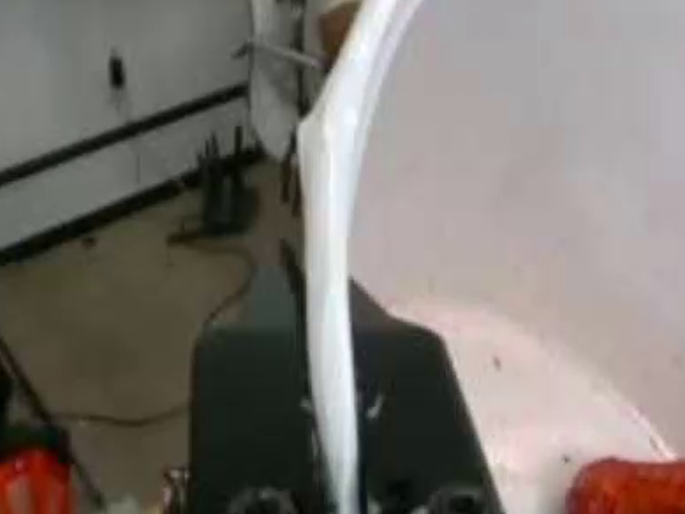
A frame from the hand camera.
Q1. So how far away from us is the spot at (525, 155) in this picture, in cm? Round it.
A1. 22 cm from the camera.

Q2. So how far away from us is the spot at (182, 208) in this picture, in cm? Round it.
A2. 323 cm from the camera.

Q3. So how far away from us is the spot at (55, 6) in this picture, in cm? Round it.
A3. 279 cm from the camera.

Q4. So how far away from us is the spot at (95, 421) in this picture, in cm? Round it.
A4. 226 cm from the camera.

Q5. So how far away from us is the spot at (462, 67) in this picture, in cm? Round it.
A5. 20 cm from the camera.

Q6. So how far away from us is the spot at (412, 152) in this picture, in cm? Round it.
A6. 20 cm from the camera.

